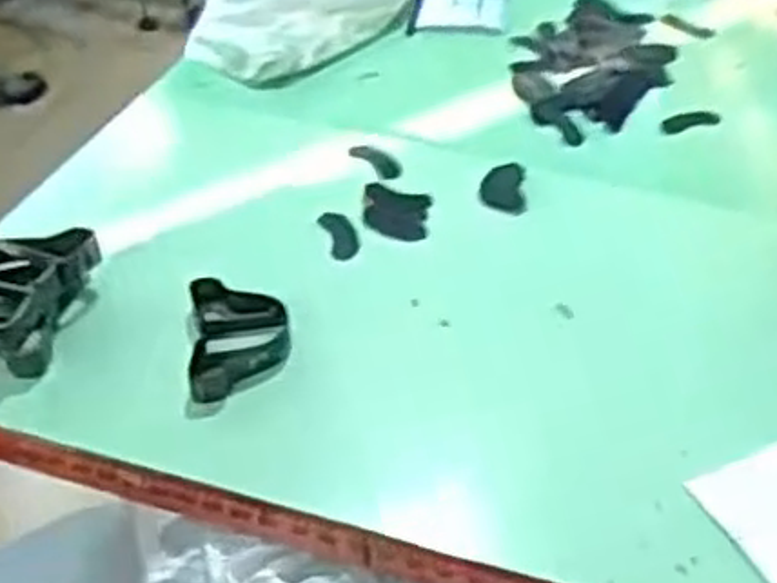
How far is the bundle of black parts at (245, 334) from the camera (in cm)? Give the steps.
Opposite edges: (211, 277), (211, 406)
True size ≈ 11.8 cm
Apparent size = 406 − 277 = 129 px
Focal length ≈ 1150 px
Distance = focal length × true size / apparent size = 1150 × 11.8 / 129 = 105.2 cm
